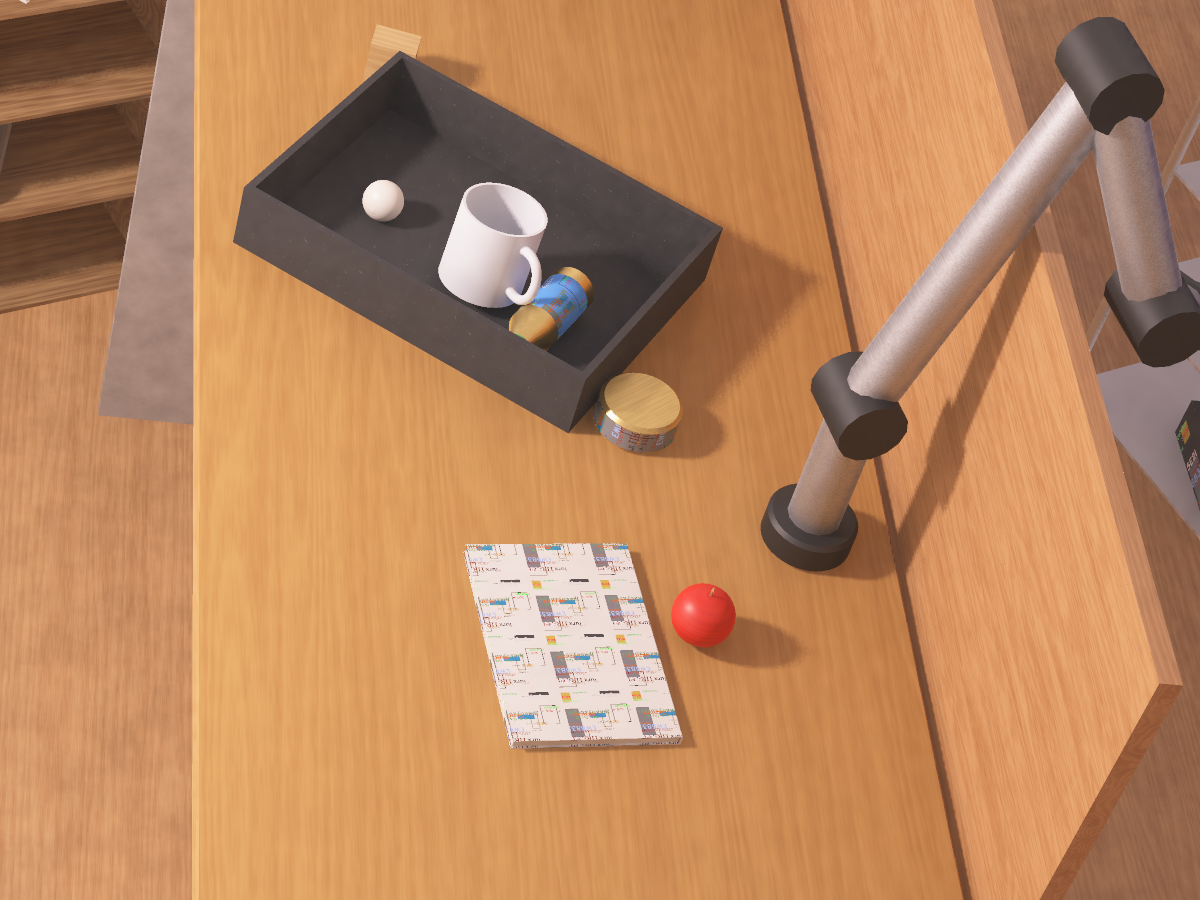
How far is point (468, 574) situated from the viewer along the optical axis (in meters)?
2.926

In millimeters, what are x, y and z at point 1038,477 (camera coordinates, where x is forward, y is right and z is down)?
(2746, 385, 24)

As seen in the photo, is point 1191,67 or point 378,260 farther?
point 1191,67

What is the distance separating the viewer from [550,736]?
279.8 centimetres

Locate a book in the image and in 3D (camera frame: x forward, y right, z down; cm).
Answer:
(570, 646), at (287.8, -2.7, 18.1)

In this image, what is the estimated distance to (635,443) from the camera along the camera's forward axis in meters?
3.077

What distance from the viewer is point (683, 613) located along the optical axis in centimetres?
289.8

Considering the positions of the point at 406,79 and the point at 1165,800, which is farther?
the point at 1165,800

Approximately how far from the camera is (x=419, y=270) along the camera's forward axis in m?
3.199

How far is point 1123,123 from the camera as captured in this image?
269.0 centimetres

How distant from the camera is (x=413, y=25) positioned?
348.3 centimetres

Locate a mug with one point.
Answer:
[494,247]

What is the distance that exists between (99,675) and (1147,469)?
1.614 m

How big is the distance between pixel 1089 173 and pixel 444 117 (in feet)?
6.526

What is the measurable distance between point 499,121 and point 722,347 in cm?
34.2

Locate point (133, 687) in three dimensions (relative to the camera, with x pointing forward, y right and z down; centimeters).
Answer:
(388.4, -57.9, 29.5)

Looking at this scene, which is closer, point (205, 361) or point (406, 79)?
point (205, 361)

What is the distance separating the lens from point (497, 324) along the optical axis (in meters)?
3.062

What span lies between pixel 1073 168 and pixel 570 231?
2.350 ft
